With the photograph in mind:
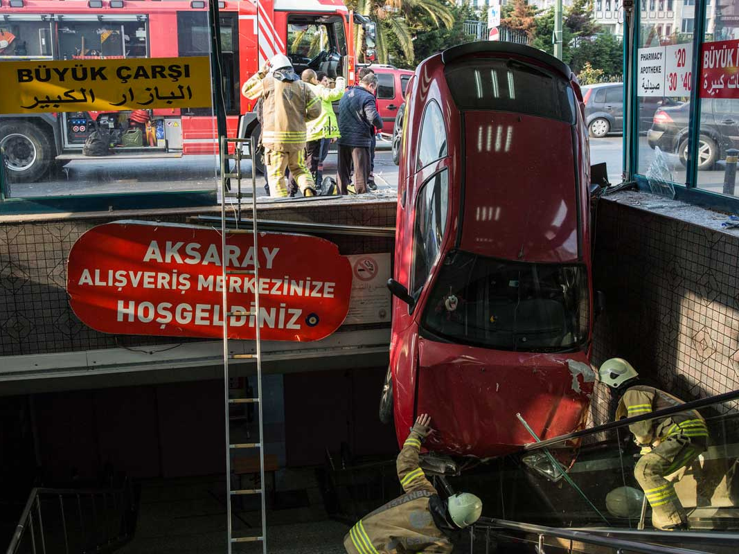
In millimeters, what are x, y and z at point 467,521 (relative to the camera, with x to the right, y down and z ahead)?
(743, 1847, 5952)

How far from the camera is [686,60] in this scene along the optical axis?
8.62 m

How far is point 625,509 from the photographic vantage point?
5861 millimetres

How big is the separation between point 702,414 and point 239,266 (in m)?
4.88

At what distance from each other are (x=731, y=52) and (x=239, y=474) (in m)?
9.92

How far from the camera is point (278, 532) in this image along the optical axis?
12.1m

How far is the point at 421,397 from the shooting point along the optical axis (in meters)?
7.03

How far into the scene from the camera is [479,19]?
35998 millimetres

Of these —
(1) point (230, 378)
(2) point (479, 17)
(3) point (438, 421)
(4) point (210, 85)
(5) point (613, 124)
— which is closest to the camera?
(3) point (438, 421)

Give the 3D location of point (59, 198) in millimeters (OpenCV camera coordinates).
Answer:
(-3419, -866, 8565)

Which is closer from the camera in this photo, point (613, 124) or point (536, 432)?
point (536, 432)

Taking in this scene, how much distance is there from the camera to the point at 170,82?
852 centimetres

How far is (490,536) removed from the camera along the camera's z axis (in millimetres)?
6638

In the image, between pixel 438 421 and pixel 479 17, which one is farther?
pixel 479 17

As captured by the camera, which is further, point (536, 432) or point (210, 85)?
point (210, 85)

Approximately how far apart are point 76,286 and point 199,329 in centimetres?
139

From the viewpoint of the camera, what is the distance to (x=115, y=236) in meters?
8.38

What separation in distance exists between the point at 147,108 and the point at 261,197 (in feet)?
5.77

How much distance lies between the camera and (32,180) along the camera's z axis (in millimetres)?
8450

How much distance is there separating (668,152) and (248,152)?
19.0ft

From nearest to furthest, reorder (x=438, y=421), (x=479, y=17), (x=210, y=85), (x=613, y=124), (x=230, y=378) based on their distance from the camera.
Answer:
(x=438, y=421), (x=210, y=85), (x=230, y=378), (x=613, y=124), (x=479, y=17)

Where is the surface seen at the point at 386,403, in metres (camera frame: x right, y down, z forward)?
(0.18, 1.31, 8.15)

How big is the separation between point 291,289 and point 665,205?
4.18 meters
